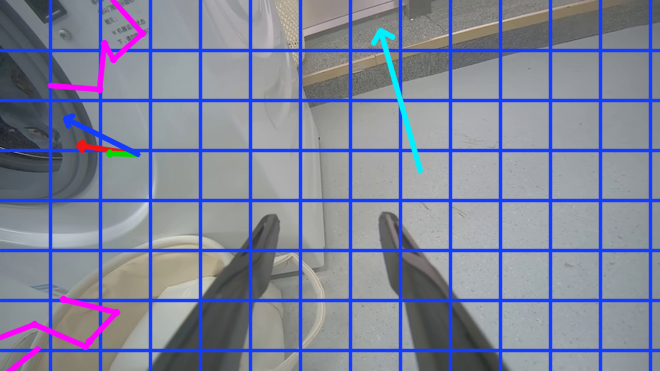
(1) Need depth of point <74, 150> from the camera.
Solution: 272 millimeters
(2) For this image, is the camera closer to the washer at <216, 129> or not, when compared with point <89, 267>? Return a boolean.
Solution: True
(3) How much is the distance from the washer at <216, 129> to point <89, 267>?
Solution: 413 millimeters
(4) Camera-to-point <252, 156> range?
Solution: 277 millimeters
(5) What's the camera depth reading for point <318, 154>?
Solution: 713 millimeters
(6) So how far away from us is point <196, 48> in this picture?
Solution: 199 millimeters
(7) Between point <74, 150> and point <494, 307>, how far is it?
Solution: 604 millimeters
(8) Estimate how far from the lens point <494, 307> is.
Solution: 393 millimeters
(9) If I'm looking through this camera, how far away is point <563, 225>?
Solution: 447 millimeters
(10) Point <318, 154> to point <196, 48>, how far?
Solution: 520 millimeters
